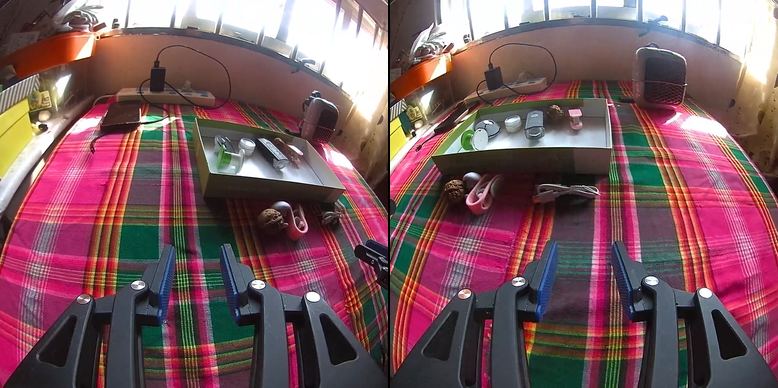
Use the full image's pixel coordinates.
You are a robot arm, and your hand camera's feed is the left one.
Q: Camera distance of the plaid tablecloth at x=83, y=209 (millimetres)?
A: 173 mm
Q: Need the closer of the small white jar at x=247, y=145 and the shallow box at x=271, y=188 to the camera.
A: The shallow box
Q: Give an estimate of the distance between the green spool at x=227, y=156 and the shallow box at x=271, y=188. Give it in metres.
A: 0.069 m
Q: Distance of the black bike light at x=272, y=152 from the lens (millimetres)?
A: 273 mm
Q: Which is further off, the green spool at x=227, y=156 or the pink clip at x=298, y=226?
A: The green spool
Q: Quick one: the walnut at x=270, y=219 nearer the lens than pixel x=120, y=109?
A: Yes
